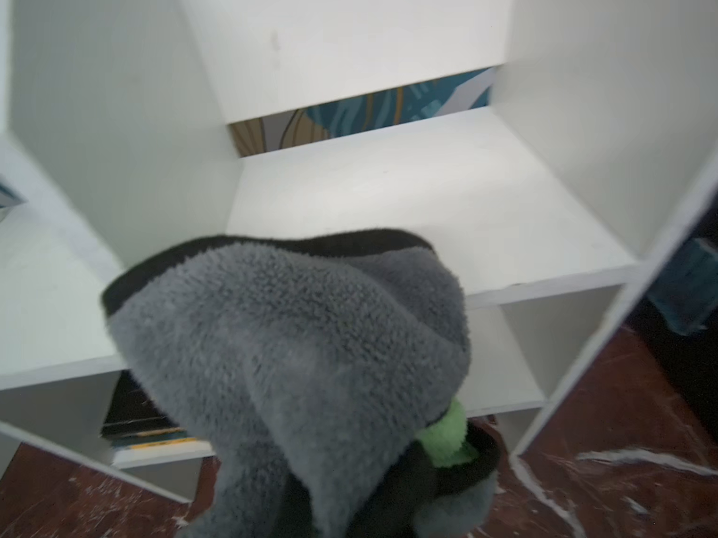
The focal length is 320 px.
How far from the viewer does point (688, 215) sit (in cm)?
11.6

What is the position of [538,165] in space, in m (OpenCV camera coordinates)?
(0.098, -0.053, 0.178)

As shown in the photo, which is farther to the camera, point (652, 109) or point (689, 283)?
point (689, 283)

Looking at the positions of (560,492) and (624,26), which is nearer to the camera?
(624,26)

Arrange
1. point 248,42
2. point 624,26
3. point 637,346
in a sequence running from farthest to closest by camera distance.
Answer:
point 637,346
point 248,42
point 624,26

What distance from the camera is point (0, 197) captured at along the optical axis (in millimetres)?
218

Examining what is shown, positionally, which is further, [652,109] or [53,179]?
[652,109]

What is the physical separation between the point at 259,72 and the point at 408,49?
8.9cm

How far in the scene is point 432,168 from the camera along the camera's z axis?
7.48 inches

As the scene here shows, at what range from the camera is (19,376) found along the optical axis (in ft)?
0.441

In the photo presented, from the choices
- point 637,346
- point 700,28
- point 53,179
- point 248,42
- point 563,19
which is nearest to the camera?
point 53,179

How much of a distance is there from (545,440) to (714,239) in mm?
211

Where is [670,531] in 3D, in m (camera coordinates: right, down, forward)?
(0.245, 0.193, 0.267)

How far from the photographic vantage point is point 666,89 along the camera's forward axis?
4.39 inches

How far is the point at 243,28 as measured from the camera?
16.9cm

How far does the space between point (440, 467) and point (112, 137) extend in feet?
0.427

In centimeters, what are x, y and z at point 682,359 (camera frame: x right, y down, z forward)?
(30.2, 7.9, 31.2)

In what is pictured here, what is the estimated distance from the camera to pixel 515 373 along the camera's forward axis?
0.777ft

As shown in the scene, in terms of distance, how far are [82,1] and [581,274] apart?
195 mm

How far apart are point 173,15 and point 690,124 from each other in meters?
0.216

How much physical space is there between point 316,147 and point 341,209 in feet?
0.245

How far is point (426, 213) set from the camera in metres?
0.164

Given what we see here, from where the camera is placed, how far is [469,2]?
176mm
